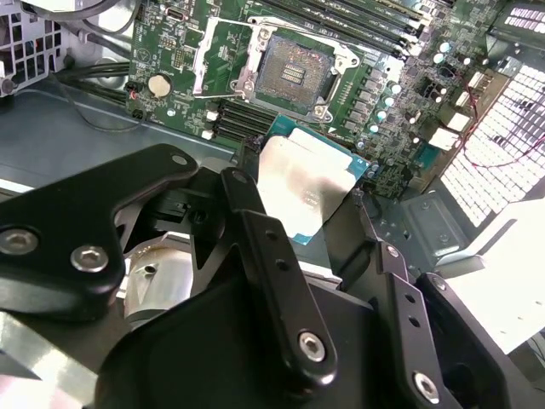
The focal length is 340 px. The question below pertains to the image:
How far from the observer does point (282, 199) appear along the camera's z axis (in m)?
0.15

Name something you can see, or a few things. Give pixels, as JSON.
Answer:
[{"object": "cpu cover", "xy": [215, 52]}]

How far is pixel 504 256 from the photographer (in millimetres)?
243

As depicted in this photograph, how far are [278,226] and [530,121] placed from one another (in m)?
0.25

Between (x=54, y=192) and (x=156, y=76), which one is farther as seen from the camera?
(x=156, y=76)

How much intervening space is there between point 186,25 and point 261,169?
0.21 metres

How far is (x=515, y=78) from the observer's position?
0.866 feet

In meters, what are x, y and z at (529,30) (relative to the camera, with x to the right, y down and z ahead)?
(0.184, -0.123, 0.238)

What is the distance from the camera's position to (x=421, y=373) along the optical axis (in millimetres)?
69

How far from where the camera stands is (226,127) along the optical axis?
13.09 inches

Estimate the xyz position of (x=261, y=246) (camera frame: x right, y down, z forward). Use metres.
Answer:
(-0.003, 0.011, 0.082)

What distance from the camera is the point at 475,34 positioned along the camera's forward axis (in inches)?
11.12

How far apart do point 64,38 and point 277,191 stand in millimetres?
284

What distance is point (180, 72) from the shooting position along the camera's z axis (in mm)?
307

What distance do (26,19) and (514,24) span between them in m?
0.37

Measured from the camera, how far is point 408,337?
3.03 inches

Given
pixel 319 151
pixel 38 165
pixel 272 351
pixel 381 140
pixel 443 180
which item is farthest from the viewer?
pixel 381 140

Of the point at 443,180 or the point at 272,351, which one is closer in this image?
the point at 272,351
